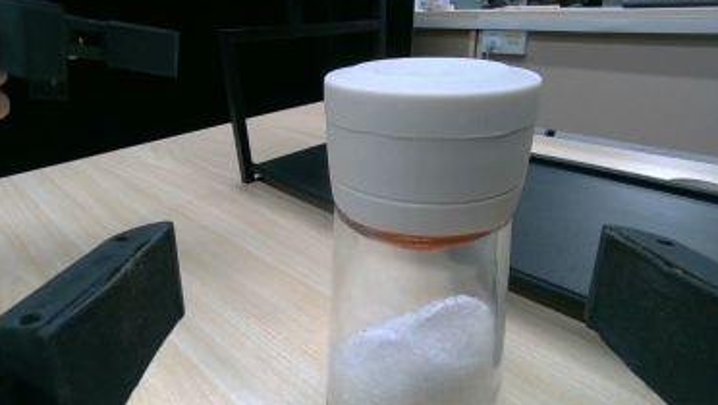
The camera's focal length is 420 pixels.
[INFO] closer to camera (the jar near (427, 255) vs the point at (666, 226)): the jar near (427, 255)
[INFO] front-most of the point at (136, 375), the point at (589, 238): the point at (136, 375)
[INFO] estimated depth of the point at (649, 164): 18 inches
[INFO] measured distance the point at (502, 326) to the jar near (427, 255): 2 inches
[INFO] the point at (502, 326) distance from viewpoint: 6 inches
[INFO] the point at (136, 375) → the point at (166, 247) length: 1 inch
[INFO] camera range to the point at (232, 394): 7 inches
[INFO] 3D distance between the point at (232, 394) and the point at (589, 238): 10 inches
